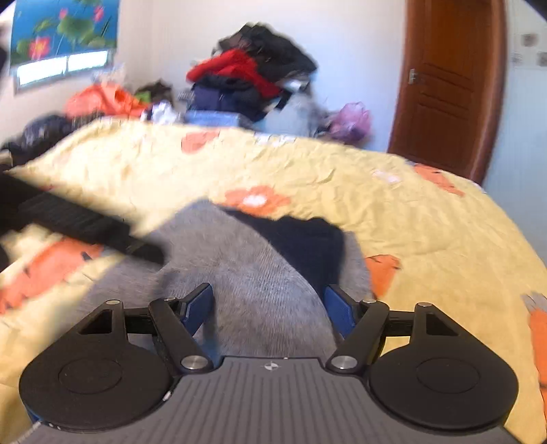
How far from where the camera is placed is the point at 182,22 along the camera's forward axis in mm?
1940

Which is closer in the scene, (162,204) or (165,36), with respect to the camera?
(162,204)

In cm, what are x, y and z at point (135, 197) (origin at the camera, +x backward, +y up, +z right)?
(-36.2, 4.9, -21.6)

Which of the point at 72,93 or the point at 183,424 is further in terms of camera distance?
the point at 72,93

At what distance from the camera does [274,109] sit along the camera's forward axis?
175.2 centimetres

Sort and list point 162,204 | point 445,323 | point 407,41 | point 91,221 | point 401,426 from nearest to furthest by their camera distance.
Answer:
point 401,426 < point 445,323 < point 91,221 < point 162,204 < point 407,41

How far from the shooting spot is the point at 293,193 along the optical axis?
394mm

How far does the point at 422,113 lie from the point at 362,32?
2.970 feet

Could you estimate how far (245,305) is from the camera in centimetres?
15.2

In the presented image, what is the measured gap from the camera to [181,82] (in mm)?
2359

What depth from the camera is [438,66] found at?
1536 millimetres

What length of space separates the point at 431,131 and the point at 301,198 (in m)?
2.23

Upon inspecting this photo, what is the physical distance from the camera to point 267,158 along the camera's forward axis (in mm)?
517

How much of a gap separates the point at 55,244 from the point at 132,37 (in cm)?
296.1

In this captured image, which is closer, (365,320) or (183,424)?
(183,424)

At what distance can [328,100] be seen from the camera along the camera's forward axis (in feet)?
6.84

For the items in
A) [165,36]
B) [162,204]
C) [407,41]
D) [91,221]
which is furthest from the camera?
[165,36]

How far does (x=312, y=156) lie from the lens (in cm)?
53.5

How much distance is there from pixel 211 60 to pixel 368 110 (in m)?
1.42

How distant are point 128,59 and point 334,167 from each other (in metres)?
2.85

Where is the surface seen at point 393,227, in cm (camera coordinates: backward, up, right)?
(-32.2, 0.2, 16.8)

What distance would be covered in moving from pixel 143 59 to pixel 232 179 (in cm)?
290.2

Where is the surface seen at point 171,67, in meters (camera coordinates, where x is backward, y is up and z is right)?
(-2.272, 1.799, -1.108)
